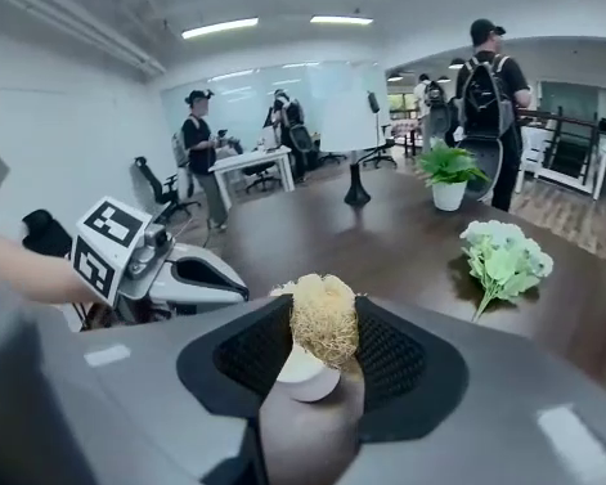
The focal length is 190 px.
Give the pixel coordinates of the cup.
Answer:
[306, 377]

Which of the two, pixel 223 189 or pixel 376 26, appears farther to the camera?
pixel 376 26

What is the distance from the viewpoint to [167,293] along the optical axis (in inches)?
7.04

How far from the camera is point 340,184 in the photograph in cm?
80.0

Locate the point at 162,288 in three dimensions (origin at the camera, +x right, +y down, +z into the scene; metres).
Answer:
(-0.140, 0.051, 0.180)

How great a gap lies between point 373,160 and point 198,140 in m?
2.988

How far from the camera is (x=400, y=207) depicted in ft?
1.792

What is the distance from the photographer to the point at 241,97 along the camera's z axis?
315.4cm

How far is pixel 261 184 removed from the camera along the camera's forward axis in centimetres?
350.0

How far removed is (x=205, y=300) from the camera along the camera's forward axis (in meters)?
0.191

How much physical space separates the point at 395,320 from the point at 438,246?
39.8cm

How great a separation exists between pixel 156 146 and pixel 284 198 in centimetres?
366.5

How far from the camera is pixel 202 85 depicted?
9.440 feet

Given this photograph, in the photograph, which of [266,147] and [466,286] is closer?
[466,286]

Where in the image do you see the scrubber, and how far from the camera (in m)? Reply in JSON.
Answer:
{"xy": [324, 320], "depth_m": 0.103}

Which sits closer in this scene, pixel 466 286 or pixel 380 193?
pixel 466 286

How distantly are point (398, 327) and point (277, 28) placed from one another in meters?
4.893

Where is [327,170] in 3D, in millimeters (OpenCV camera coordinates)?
(476, -1438, 3685)

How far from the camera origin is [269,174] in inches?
141.42
